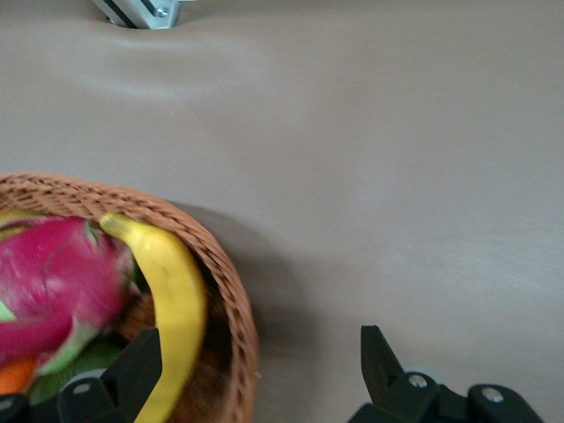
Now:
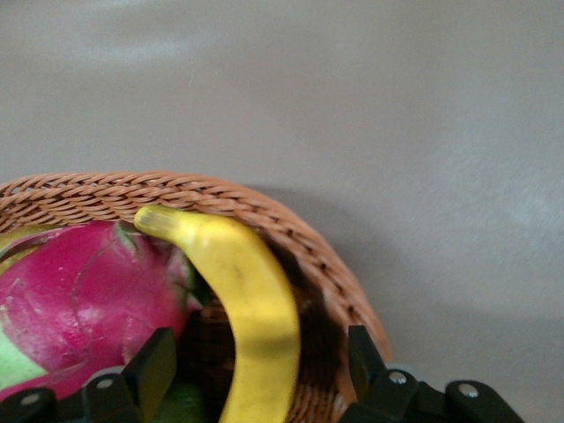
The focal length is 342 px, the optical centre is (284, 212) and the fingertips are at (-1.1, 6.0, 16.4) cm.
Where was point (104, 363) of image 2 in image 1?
[58, 320]
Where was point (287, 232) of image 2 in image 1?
[205, 250]
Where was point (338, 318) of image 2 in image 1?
[227, 316]
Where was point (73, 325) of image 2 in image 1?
[41, 290]
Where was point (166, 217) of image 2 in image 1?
[123, 224]
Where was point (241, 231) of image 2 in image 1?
[174, 243]
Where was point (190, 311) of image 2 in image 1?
[131, 295]
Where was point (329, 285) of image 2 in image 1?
[225, 291]
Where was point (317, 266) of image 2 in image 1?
[220, 277]
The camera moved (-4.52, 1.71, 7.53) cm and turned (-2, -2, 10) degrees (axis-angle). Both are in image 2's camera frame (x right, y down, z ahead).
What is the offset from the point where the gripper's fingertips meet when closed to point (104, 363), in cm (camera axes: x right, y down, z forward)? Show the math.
In image 1: (58, 320)
Lens distortion: small
Corrected for the turn = (58, 320) rotated by (2, 2, -10) degrees = (98, 340)
Disparity in y = 340 - 363 = -23 px
Pixels from centre = 340 - 212 = 128 px
Depth = (focal length * move down - pixels from centre * move ahead) / disparity = (342 * 1.71 - 128 * 7.53) / (-23) = (584.82 - 963.84) / (-23) = -379.02 / (-23) = 16.5 cm
Right of the camera ≈ -8.8 cm
Down from the camera ≈ 7.4 cm
Offset = (right, down, depth) - fingertips = (-8.8, 7.4, 16.5) - (-1.1, 6.0, 16.4) = (-7.7, 1.4, 0.1) cm
If I closed now, would that point be between the fingertips? no
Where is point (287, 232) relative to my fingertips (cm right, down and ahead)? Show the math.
In image 1: (205, 250)
Lens distortion: small
Corrected for the turn = (205, 250) rotated by (2, 2, -10) degrees = (224, 250)
Disparity in x = 224 - 287 = -63 px
Pixels from centre = 224 - 284 = -60 px
Depth = (focal length * move right - pixels from centre * move ahead) / disparity = (342 * (-4.52) - (-60) * 7.53) / (-63) = (-1545.84 - (-451.8)) / (-63) = -1094.04 / (-63) = 17.4 cm
Right of the camera = (x - centre x) * depth / focal length = (287 - 284) * 17.4 / 342 = 0.2 cm
Down from the camera = (y - centre y) * depth / focal length = (232 - 212) * 17.4 / 342 = 1.0 cm
Offset = (right, down, depth) - fingertips = (0.2, 1.0, 17.4) - (-1.1, 6.0, 16.4) = (1.3, -5.0, 1.0) cm
If I closed now, would that point be between the fingertips? no
